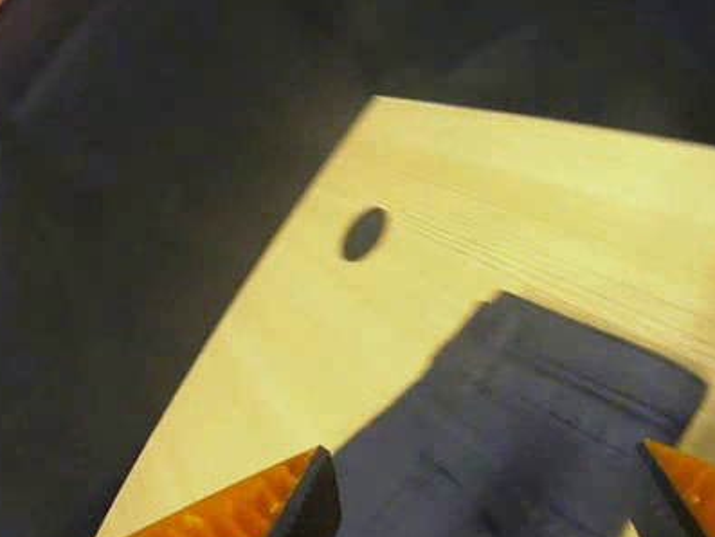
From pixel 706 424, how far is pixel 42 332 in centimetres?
57.2

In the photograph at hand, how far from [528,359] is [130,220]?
41.4cm

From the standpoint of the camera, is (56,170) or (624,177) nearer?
(624,177)

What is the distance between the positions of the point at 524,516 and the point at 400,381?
147 mm

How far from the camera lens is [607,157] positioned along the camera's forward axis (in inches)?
14.01

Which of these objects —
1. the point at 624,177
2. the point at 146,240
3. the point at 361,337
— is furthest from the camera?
the point at 146,240

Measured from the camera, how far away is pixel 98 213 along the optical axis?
52.3cm

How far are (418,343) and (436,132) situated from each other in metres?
0.249

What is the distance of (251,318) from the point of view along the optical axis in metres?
0.599

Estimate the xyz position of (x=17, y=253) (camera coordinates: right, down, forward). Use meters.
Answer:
(-0.330, -0.007, 0.487)

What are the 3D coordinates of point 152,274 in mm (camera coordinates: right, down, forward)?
(-217, 11, 582)

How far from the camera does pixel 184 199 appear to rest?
1.887ft

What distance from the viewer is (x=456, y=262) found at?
0.412 metres

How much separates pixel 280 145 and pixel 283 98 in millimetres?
58

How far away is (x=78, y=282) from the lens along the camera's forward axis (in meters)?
0.536

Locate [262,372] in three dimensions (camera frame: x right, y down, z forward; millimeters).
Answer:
(-91, 110, 530)

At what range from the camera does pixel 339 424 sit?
412 millimetres

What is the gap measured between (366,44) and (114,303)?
16.93 inches

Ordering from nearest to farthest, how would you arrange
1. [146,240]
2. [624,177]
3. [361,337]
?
[624,177] → [361,337] → [146,240]

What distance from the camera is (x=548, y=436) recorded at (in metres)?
0.279

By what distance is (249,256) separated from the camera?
64.4cm

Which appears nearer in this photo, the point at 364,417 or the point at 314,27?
the point at 364,417

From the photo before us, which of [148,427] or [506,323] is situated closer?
[506,323]
